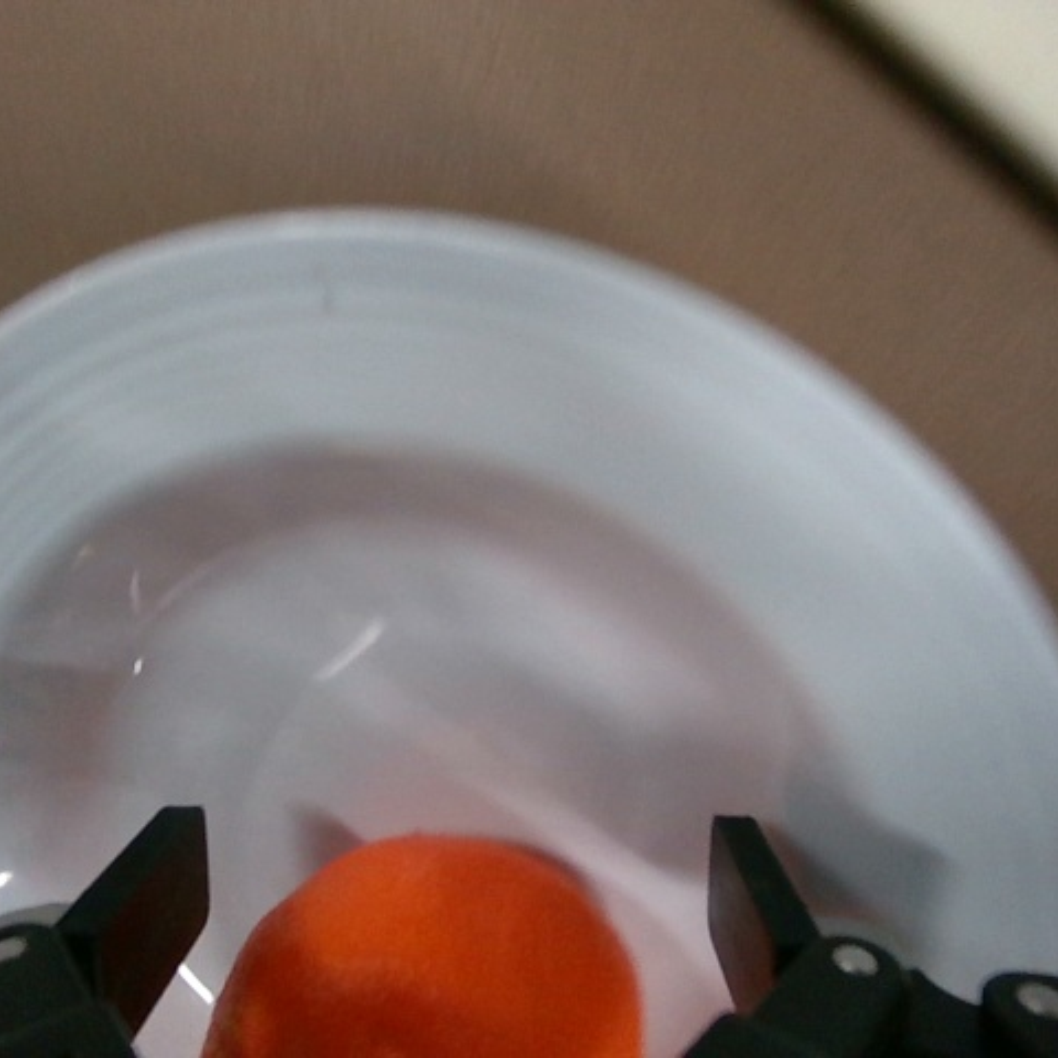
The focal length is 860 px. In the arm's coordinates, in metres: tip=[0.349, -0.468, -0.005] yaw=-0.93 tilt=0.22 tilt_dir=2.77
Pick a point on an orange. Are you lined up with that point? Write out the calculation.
Orange: at (430, 957)
Spot straight below the gripper: (460, 861)
Gap right in the picture ≈ 0.006 m, ignoring height (the point only appears left of the landing spot because of the viewpoint)
Gap up in the picture ≈ 0.011 m, ignoring height (the point only appears below the landing spot because of the viewpoint)
Picture right, in the arm's axes = (cos(yaw), sin(yaw)) = (cos(-0.93), sin(-0.93)) = (0.598, -0.802)
Picture up, in the arm's axes = (-sin(yaw), cos(yaw)) = (0.802, 0.598)
Move = gap right × picture right + gap up × picture up = 0.006 × (0.598, -0.802) + 0.011 × (0.802, 0.598) = (0.012, 0.002) m
Goal = tip + move = (0.349, -0.468) + (0.012, 0.002) = (0.361, -0.466) m
Distance to move = √(0.012² + 0.002²) = 0.012 m
Lined up (within 0.02 m)? 0.012 < 0.02, so yes
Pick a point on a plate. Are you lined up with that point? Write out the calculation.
Plate: at (463, 307)
Spot straight below the gripper: (460, 861)
Gap right in the picture ≈ 0.011 m
Gap up in the picture ≈ 0.102 m
Picture right, in the arm's axes = (cos(yaw), sin(yaw)) = (cos(-0.93), sin(-0.93)) = (0.598, -0.802)
Picture up, in the arm's axes = (-sin(yaw), cos(yaw)) = (0.802, 0.598)
Move = gap right × picture right + gap up × picture up = 0.011 × (0.598, -0.802) + 0.102 × (0.802, 0.598) = (0.088, 0.052) m
Goal = tip + move = (0.349, -0.468) + (0.088, 0.052) = (0.437, -0.416) m
Distance to move = √(0.088² + 0.052²) = 0.102 m
Lined up (within 0.02 m)? 0.102 ≥ 0.02, so no
